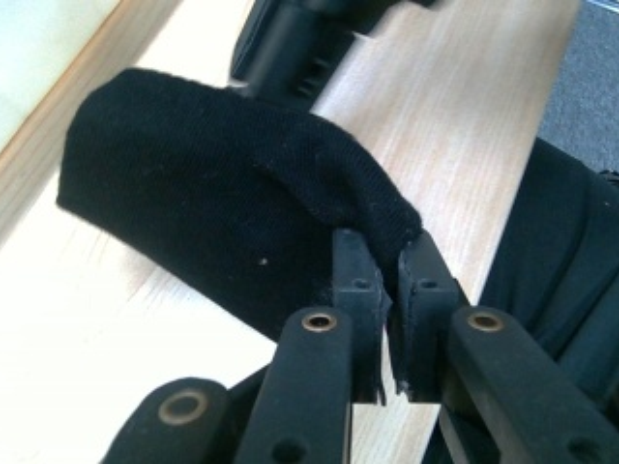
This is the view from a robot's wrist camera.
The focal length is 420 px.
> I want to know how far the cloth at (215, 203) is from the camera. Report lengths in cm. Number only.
9.3
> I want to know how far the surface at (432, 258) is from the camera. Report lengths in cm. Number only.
8.4
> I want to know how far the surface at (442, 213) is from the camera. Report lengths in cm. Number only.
17.0
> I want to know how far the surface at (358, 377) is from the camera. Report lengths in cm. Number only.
7.7
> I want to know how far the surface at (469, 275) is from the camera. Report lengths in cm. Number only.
16.3
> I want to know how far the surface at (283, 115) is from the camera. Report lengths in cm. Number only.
9.1
